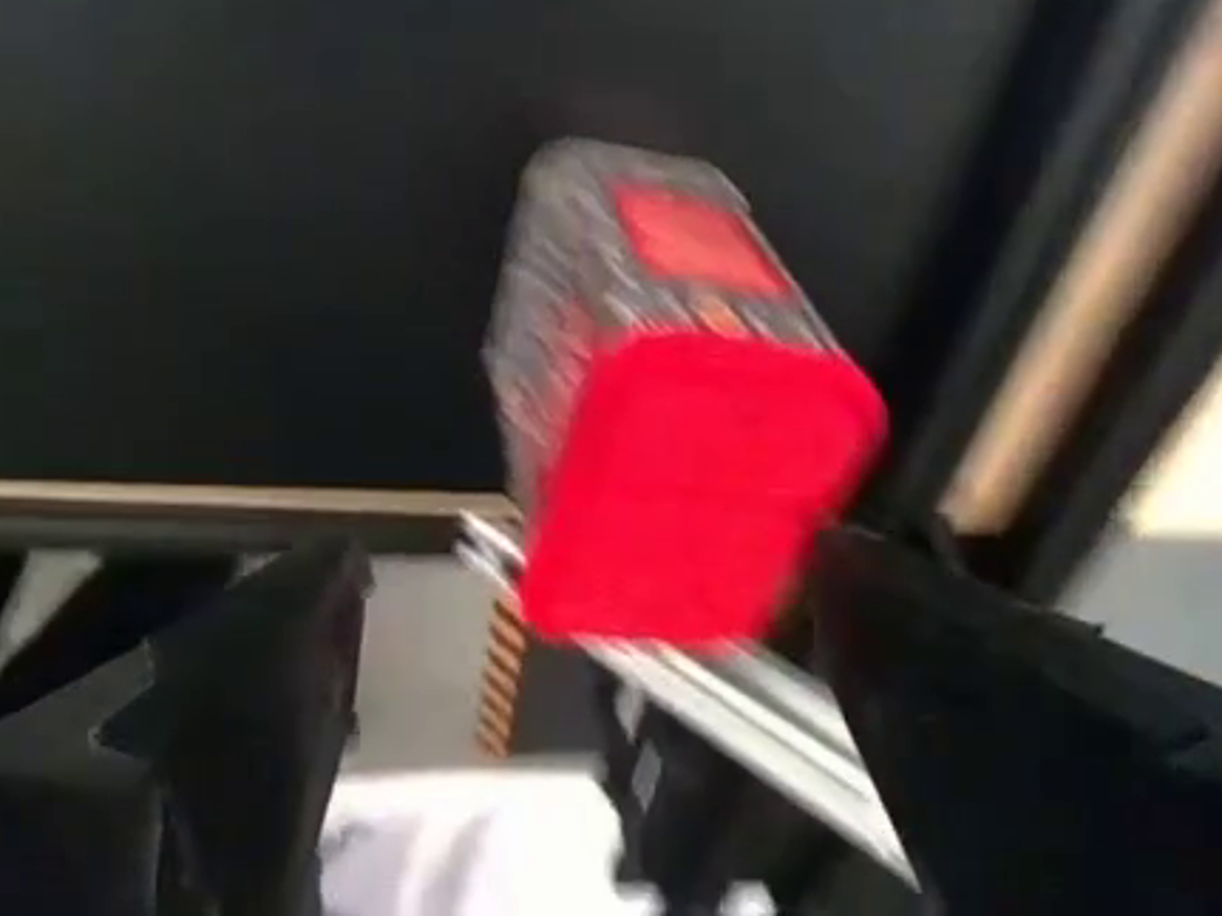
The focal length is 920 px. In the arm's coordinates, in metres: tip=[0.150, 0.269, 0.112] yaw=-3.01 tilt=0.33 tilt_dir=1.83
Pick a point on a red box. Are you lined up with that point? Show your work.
Red box: at (681, 435)
Spot straight below the gripper: (570, 363)
Gap right in the picture: about 0.015 m
Gap up in the picture: about -0.007 m
Picture right, in the arm's axes = (cos(yaw), sin(yaw)) = (cos(-3.01), sin(-3.01)) = (-0.991, -0.131)
Picture up, in the arm's axes = (-sin(yaw), cos(yaw)) = (0.131, -0.991)
Move = gap right * picture right + gap up * picture up = 0.015 * (-0.991, -0.131) + (-0.007) * (0.131, -0.991) = (-0.016, 0.005) m
Goal = tip + move = (0.150, 0.269) + (-0.016, 0.005) = (0.134, 0.274) m
Distance to move = sqrt((-0.016)^2 + 0.005^2) = 0.017 m
Lined up (within 0.02 m)? 0.017 < 0.02, so yes
